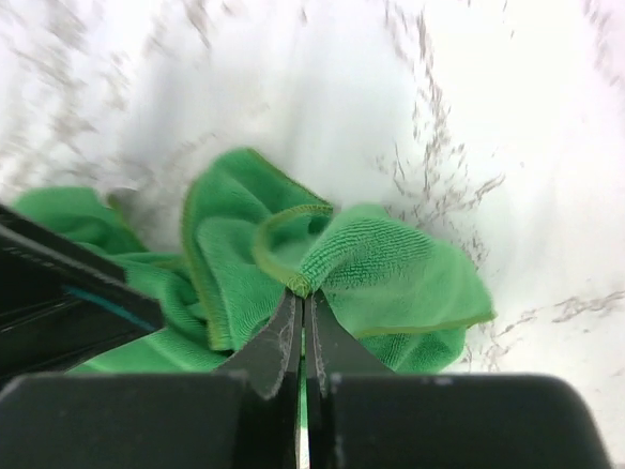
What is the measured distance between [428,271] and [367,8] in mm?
175

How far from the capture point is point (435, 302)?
7.71 inches

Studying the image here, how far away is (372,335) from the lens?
182mm

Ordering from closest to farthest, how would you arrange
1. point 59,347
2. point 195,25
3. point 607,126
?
point 59,347 < point 607,126 < point 195,25

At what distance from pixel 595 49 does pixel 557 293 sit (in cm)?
14.2

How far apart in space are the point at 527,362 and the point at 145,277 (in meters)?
0.228

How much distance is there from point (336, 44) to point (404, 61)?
4.4 centimetres

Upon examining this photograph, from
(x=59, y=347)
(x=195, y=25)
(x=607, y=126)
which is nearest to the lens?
(x=59, y=347)

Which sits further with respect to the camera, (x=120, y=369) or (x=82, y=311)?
(x=120, y=369)

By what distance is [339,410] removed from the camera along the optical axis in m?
0.034

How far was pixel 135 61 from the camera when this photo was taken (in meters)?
0.286

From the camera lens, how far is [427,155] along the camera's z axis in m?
0.253

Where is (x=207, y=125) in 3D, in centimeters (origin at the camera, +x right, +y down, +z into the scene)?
(-7.0, -7.2, 27.6)

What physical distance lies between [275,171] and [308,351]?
0.185 metres

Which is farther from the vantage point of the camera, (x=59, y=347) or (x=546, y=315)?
(x=546, y=315)

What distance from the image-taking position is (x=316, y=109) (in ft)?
0.869

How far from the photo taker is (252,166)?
10.22 inches

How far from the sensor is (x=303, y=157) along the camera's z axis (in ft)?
0.870

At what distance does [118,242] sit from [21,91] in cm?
13.9

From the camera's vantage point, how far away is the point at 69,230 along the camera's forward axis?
0.894 ft

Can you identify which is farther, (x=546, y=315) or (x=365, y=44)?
(x=365, y=44)

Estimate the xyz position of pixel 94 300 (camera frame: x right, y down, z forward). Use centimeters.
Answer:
(-8.0, 2.4, 15.2)

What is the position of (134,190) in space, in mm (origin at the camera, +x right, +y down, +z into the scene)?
(-121, -30, 283)
